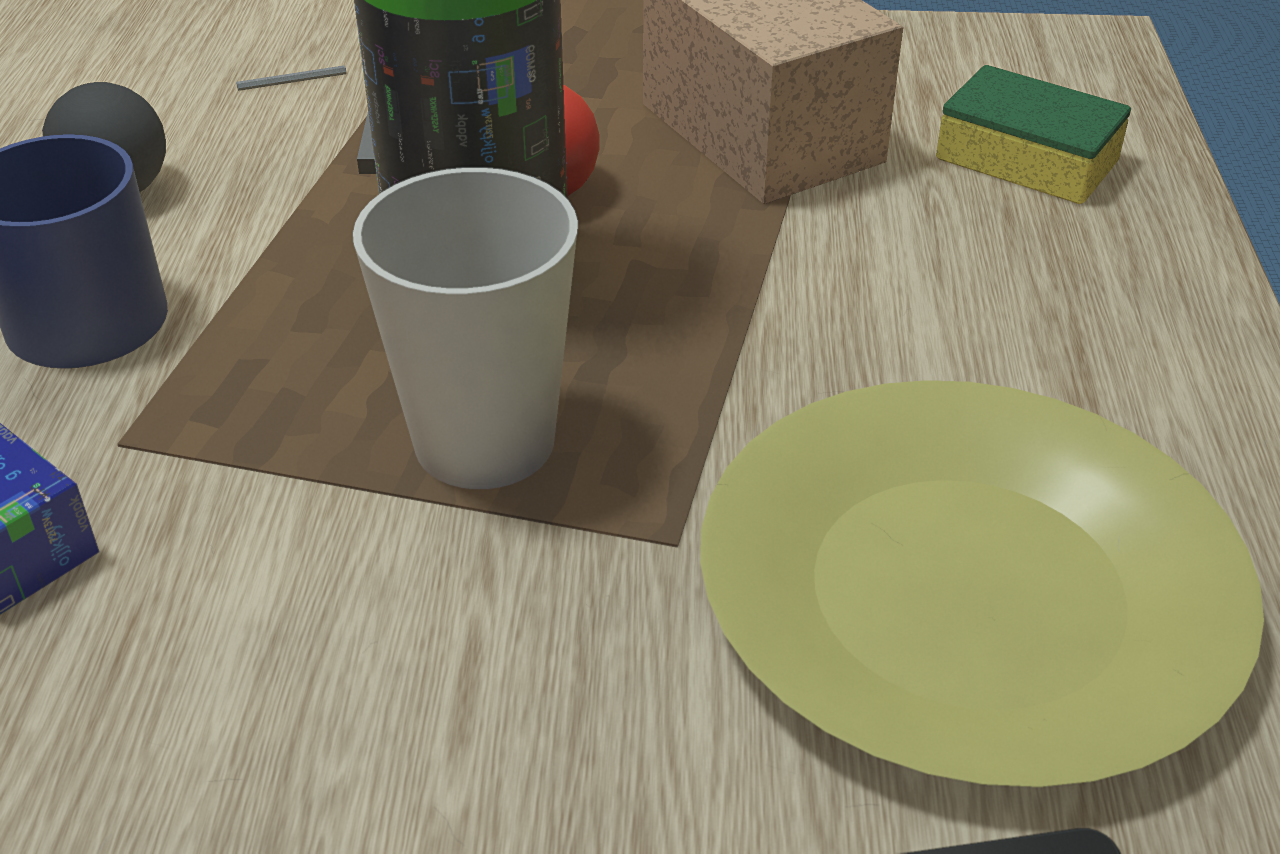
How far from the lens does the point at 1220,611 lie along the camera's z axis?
0.563m

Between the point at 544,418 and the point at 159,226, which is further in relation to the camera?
the point at 159,226

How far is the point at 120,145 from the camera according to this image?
2.495 ft

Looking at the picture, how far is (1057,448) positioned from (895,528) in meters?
0.081

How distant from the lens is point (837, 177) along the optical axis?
2.662 feet

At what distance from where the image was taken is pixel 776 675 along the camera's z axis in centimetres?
53.6

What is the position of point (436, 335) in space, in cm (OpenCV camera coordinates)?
(-7.6, -3.4, 56.7)

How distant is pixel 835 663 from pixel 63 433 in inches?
13.73

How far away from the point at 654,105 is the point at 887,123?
0.444ft

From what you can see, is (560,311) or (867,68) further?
(867,68)

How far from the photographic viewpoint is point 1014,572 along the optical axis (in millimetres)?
594

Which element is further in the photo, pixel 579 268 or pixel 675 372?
pixel 579 268

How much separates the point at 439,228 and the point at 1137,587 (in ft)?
1.020

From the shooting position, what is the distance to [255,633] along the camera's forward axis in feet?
1.887

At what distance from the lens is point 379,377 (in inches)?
27.05

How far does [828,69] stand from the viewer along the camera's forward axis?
762 mm

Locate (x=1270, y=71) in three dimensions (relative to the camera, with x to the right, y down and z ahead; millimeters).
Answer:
(1120, -631, 2703)

